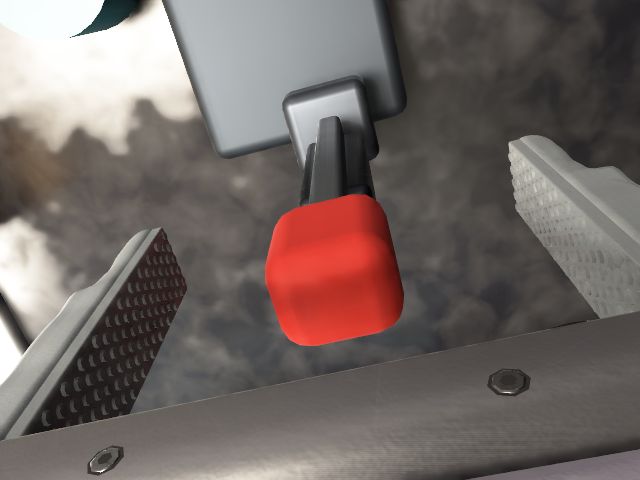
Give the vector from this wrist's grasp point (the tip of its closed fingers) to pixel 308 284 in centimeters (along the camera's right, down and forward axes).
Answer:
(-0.9, 1.9, -2.1)

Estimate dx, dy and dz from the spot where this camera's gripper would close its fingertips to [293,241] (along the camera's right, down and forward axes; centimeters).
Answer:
(-1.4, 0.7, -1.3)

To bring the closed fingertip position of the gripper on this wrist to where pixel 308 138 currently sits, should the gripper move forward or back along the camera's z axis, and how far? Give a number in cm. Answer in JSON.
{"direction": "forward", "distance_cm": 22.1}

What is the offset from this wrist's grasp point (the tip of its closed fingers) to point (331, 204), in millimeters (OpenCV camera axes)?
(-2, -5, 7)

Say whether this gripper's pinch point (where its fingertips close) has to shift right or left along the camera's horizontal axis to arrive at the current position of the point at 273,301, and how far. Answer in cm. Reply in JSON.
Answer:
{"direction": "left", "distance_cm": 2.0}

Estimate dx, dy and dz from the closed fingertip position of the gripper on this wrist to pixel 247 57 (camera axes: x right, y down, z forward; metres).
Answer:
(-0.059, -0.129, 0.242)

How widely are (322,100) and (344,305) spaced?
25.5cm

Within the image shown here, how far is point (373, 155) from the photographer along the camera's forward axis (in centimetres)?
41.2

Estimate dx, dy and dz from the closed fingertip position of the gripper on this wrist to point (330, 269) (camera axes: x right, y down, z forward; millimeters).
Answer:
(-3, 15, -22)

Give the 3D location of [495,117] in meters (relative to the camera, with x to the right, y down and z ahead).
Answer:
(0.156, -0.109, 0.512)

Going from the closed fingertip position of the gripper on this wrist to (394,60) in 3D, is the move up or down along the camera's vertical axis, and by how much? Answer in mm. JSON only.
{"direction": "up", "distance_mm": 127}

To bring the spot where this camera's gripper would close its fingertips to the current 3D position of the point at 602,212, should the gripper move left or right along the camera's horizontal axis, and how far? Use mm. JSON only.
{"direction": "right", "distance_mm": 53}

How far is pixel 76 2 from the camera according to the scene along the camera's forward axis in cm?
40.6

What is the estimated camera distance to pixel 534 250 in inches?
22.20

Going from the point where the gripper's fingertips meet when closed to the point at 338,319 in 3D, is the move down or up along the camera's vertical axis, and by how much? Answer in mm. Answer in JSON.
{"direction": "down", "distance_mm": 30}

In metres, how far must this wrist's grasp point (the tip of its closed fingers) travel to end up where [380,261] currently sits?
0.03

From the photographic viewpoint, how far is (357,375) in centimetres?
7.5

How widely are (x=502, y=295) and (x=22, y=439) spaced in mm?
553

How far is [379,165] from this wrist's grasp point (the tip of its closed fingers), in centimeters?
35.6
